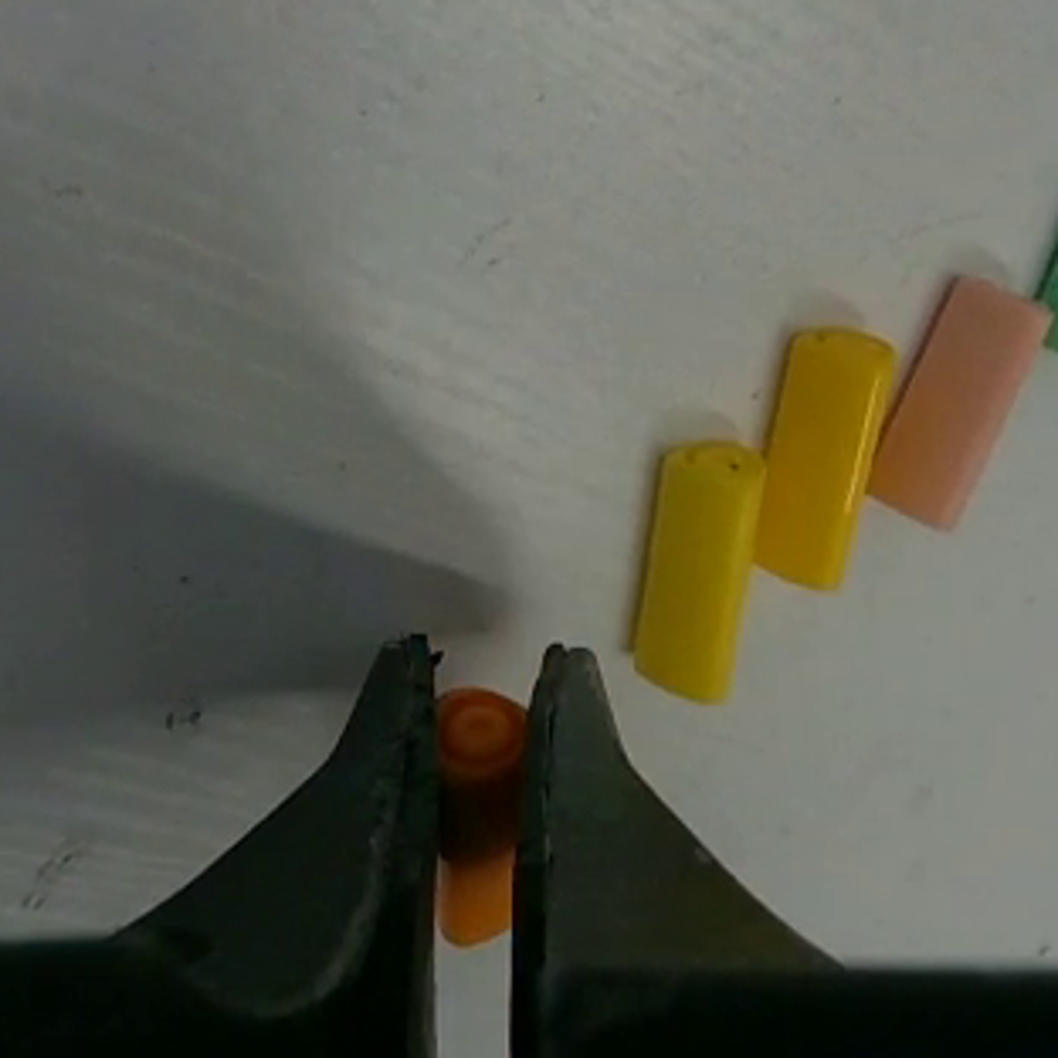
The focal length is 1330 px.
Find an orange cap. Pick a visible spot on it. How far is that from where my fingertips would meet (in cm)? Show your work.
Where the fingertips would meet: at (521, 670), depth ≈ 14.8 cm
Orange cap: at (479, 727), depth ≈ 13.1 cm
Forward = object depth − fingertip depth = 13.1 − 14.8 = -1.7 cm
Right of the fingertips ≈ -0.3 cm
Down from the fingertips ≈ 0.3 cm
Distance = √(forward² + right² + down²) = √((-1.7)² + (-0.3)² + 0.3²) = 1.8 cm
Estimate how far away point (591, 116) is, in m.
0.133
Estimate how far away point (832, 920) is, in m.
0.209
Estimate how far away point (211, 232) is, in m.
0.122
